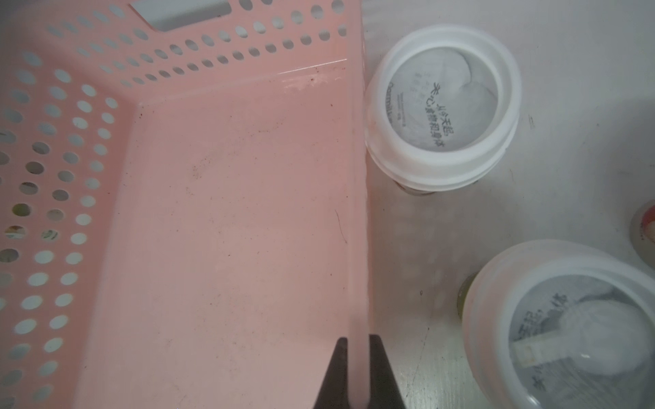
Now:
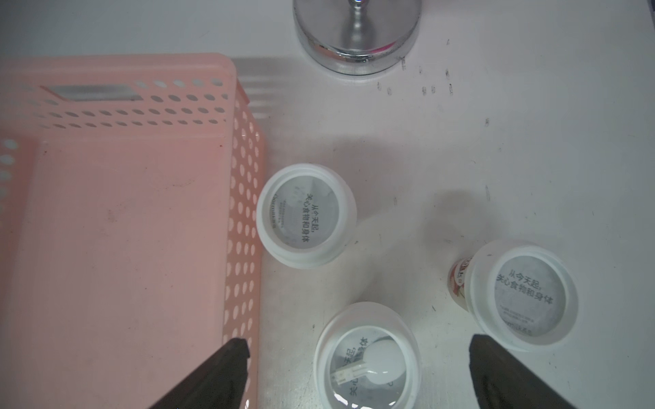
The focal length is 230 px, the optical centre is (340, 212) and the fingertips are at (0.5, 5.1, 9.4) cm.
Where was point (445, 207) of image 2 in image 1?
[618, 123]
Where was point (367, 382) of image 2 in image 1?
[571, 367]
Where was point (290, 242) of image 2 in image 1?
[419, 145]
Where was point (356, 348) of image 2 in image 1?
[544, 311]
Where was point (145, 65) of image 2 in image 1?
out of view
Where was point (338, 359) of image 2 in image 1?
[515, 328]
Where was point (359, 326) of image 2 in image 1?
[554, 273]
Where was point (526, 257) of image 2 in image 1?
out of view
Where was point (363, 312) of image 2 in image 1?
[551, 254]
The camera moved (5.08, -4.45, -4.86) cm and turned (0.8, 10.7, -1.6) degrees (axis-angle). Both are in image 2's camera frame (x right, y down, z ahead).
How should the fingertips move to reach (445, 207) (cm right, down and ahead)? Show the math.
Match in image 1: (618, 123)
Lens distortion: small
Corrected for the turn = (618, 123) rotated by (-0.8, -10.7, 1.6) degrees = (532, 147)
Disparity in x = 532 - 445 = 87 px
Pixels from centre = 532 - 340 = 192 px
Depth = (focal length × move right - pixels from centre × move ahead) / disparity = (230 × 5.08 - 192 × (-4.86)) / 87 = (1168.4 - (-933.12)) / 87 = 2101.52 / 87 = 24.2 cm
Right of the camera = (x - centre x) × depth / focal length = (445 - 340) × 24.2 / 230 = 11.0 cm
Down from the camera = (y - centre y) × depth / focal length = (207 - 212) × 24.2 / 230 = -0.5 cm
From the fingertips = (right, down, depth) - fingertips = (11.0, -0.5, 24.2) - (0.5, 5.1, 9.4) = (10.5, -5.6, 14.8) cm
Would the fingertips close on that exact spot? no
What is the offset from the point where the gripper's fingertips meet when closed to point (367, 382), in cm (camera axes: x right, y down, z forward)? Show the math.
Match in image 1: (571, 367)
Lens distortion: small
Corrected for the turn = (571, 367) rotated by (-0.8, -10.7, 1.6) degrees = (496, 354)
Disparity in x = 496 - 367 = 129 px
Pixels from centre = 496 - 340 = 156 px
Depth = (focal length × move right - pixels from centre × move ahead) / disparity = (230 × 5.08 - 156 × (-4.86)) / 129 = (1168.4 - (-758.16)) / 129 = 1926.56 / 129 = 14.9 cm
Right of the camera ≈ 1.7 cm
Down from the camera ≈ 10.2 cm
From the fingertips = (right, down, depth) - fingertips = (1.7, 10.2, 14.9) - (0.5, 5.1, 9.4) = (1.2, 5.1, 5.5) cm
Would the fingertips close on that exact spot? no
